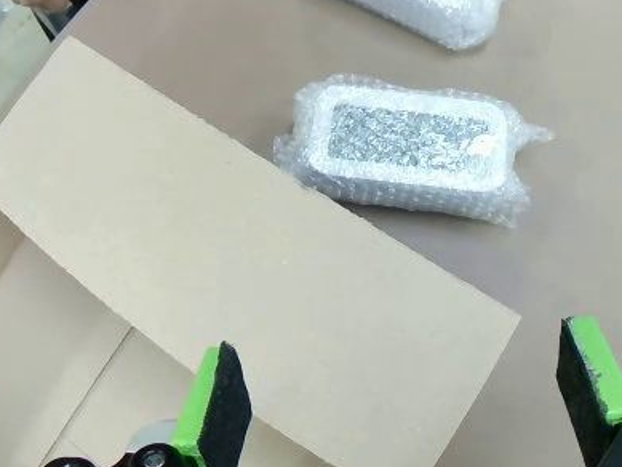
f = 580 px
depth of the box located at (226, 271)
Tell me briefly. It's roughly 33.4 cm from the lens.
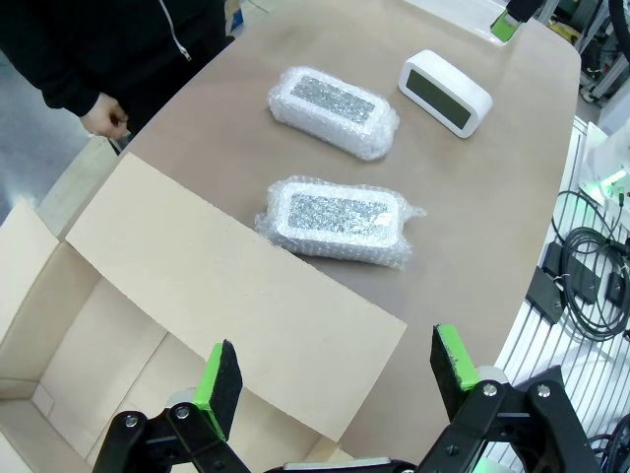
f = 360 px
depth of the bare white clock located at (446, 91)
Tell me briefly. It's roughly 46.7 cm from the lens.
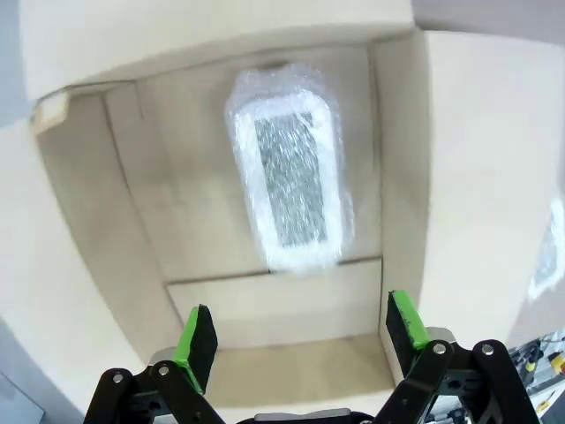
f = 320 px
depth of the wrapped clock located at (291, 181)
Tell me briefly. It's roughly 23.2 cm from the lens.
